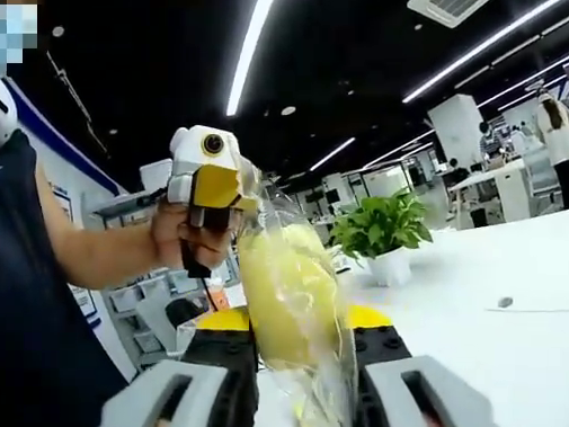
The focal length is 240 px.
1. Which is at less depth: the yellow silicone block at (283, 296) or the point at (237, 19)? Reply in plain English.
Out of the yellow silicone block at (283, 296) and the point at (237, 19), closest to the camera is the yellow silicone block at (283, 296).
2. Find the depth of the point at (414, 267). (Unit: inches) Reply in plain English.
Looking through the camera, the point at (414, 267) is about 31.9 in away.
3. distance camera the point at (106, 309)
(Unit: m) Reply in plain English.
Along the camera's viewing axis, the point at (106, 309) is 1.868 m out.
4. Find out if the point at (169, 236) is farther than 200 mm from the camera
Yes
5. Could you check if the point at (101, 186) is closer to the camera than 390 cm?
Yes
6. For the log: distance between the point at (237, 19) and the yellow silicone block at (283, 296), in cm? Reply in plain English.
The estimated distance from the yellow silicone block at (283, 296) to the point at (237, 19) is 228.4 cm.
